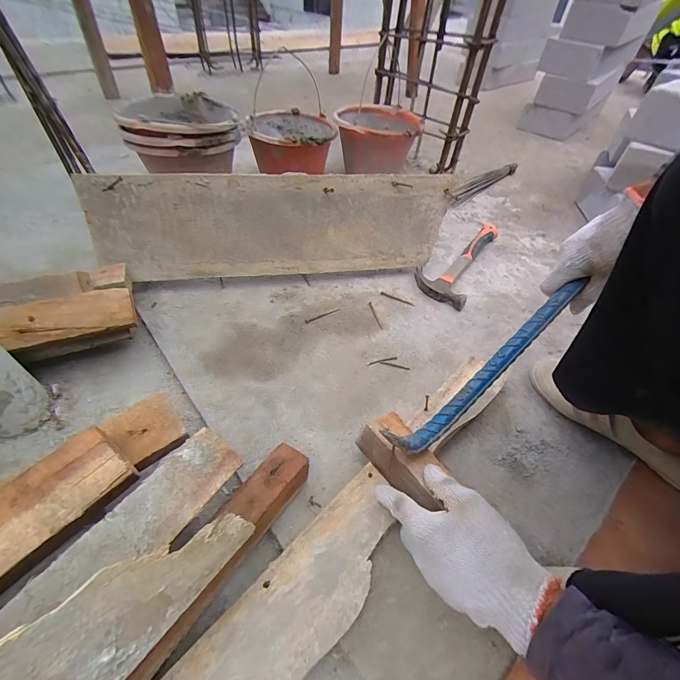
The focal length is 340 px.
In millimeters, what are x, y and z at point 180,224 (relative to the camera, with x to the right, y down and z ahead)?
(-281, -203, 598)

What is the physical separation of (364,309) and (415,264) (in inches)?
6.48

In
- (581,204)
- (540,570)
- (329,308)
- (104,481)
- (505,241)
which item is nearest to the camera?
(540,570)

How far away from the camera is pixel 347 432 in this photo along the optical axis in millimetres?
472

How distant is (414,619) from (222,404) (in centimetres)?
34.1

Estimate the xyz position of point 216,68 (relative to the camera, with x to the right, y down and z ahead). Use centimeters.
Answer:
(-68.0, -148.6, 186.0)

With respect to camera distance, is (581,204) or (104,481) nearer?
(104,481)

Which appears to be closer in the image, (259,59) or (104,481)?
(104,481)

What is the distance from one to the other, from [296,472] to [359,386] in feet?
0.64

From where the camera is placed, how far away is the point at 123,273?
0.57 metres

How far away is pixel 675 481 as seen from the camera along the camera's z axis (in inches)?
16.79

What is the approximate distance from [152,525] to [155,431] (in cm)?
9.7

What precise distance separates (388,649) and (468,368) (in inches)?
14.15

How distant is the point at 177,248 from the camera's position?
2.014 ft

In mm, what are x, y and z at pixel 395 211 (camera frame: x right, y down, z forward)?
(107, -249, 655)

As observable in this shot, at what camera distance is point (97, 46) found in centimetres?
135.6

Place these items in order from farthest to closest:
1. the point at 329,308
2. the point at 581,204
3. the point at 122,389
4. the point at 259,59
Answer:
the point at 259,59 > the point at 581,204 > the point at 329,308 > the point at 122,389

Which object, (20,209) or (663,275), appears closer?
(663,275)

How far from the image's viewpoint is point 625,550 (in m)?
0.39

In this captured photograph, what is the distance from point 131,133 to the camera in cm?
71.4

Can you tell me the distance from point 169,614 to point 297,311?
18.44 inches

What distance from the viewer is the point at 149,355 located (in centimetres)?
56.3

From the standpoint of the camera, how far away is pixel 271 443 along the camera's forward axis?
451 mm
